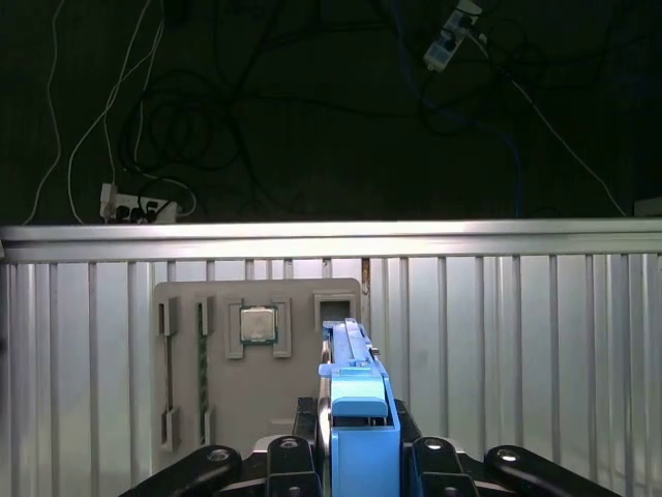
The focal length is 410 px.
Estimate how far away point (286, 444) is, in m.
0.11
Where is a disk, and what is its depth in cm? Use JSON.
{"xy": [350, 358], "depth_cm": 16.6}
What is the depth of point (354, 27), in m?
1.25
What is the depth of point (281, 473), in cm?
9.7
